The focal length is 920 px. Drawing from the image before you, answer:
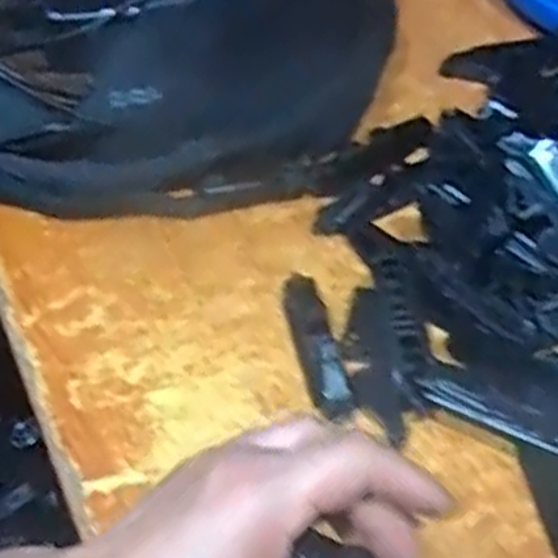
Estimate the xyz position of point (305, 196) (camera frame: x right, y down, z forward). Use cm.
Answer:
(1.4, -4.4, 49.2)

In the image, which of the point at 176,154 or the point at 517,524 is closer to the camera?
the point at 517,524

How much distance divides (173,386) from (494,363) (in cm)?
14.2

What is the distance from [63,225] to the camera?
0.47m

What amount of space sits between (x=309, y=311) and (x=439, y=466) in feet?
0.29

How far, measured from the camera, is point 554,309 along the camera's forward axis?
0.43 m

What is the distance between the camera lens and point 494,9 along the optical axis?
62.6 cm

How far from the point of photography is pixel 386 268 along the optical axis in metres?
0.45

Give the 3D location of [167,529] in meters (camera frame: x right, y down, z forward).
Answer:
(-0.038, 0.085, 0.310)

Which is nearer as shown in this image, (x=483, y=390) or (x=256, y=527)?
(x=256, y=527)

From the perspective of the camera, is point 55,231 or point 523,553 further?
point 55,231

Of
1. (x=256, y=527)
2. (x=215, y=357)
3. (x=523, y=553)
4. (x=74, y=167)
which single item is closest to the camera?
(x=256, y=527)

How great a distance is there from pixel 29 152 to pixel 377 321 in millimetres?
199

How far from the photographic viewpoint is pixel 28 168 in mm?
472

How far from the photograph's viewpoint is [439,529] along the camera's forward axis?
387mm

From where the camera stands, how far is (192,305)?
0.44 meters

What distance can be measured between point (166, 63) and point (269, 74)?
54mm

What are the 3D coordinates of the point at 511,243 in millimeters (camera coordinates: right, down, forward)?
(107, -16, 436)

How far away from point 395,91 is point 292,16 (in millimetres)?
95

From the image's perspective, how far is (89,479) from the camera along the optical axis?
0.38 m

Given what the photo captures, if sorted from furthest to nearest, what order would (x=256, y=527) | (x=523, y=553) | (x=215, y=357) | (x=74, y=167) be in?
(x=74, y=167) → (x=215, y=357) → (x=523, y=553) → (x=256, y=527)

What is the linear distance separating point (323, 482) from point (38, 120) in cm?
26.0

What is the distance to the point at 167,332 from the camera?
1.417 ft
